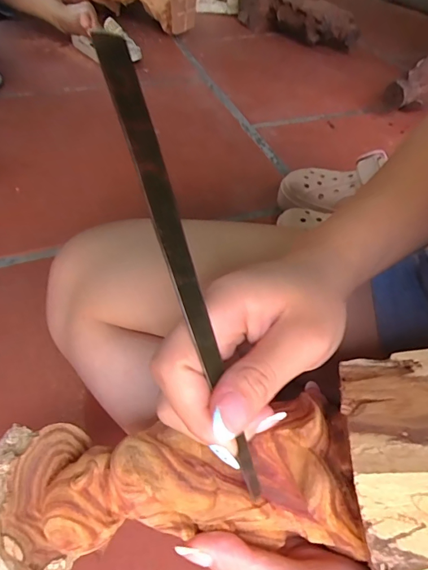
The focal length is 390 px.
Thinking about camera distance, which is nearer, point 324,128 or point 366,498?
point 366,498

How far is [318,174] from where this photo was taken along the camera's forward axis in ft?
1.844

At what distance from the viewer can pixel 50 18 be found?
3.190 ft

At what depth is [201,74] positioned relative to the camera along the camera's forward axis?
3.201 ft

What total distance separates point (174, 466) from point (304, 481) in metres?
0.063

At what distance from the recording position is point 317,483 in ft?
0.504

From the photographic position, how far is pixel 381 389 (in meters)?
0.164

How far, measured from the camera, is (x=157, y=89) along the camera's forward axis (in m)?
0.872

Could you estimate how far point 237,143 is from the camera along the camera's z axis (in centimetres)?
73.9

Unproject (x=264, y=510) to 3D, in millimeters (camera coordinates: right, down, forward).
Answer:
(22, 97, 169)

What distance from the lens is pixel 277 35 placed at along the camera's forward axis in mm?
1164

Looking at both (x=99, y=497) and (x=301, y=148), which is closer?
(x=99, y=497)

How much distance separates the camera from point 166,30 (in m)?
1.124

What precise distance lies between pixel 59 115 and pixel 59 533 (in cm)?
78.6

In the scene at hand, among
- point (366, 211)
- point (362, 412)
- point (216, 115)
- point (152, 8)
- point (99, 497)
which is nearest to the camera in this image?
point (362, 412)

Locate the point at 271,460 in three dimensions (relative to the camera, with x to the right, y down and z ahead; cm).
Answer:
(2.5, 7.7, 17.3)

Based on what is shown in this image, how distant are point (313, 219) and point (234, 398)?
388 mm

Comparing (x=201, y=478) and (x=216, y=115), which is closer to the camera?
(x=201, y=478)

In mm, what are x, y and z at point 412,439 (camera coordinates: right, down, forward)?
(72, 56, 142)

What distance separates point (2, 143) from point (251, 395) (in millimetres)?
741

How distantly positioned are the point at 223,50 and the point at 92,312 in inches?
41.82

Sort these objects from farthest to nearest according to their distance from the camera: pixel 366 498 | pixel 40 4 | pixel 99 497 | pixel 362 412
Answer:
pixel 40 4 → pixel 99 497 → pixel 362 412 → pixel 366 498

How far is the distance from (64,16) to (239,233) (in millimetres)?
965
